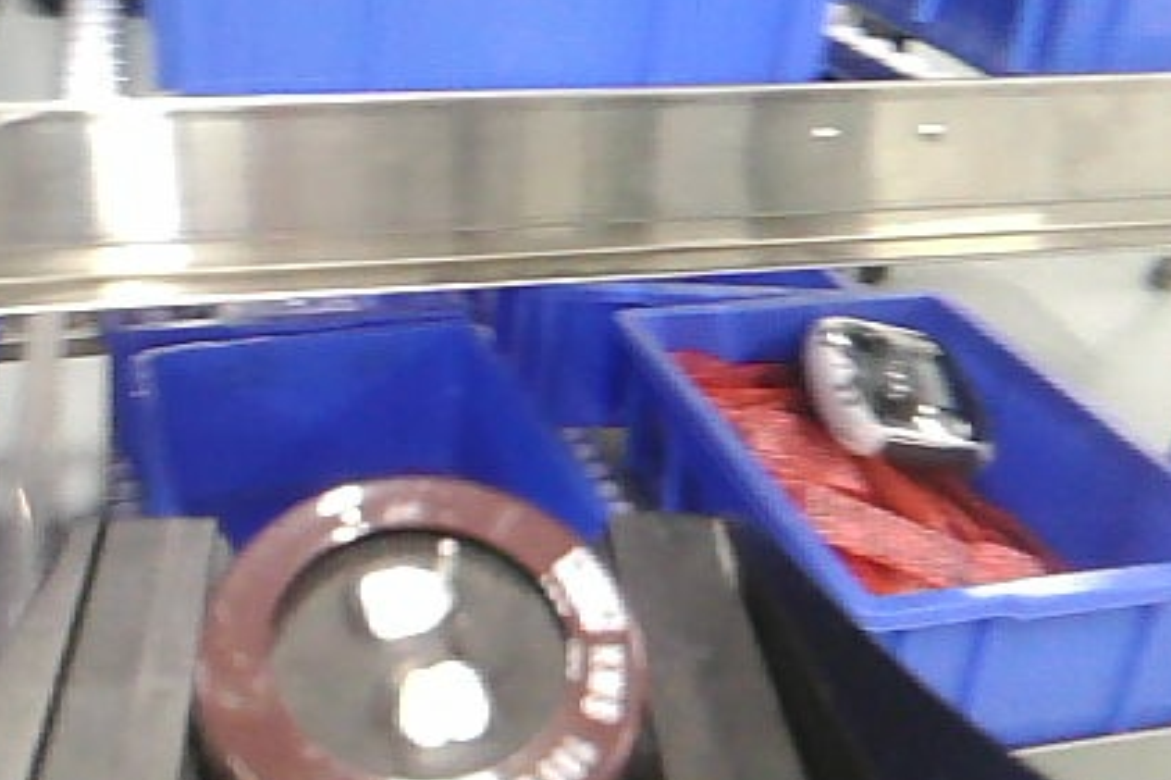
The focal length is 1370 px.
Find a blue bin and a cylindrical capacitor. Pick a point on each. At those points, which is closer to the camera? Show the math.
Blue bin: pixel (1108, 648), depth ~ 102.8 cm
Cylindrical capacitor: pixel (423, 678), depth ~ 9.4 cm
Depths: 9.4 < 102.8
Closer: cylindrical capacitor
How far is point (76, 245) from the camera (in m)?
0.632
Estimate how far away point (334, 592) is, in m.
0.099
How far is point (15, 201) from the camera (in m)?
0.618
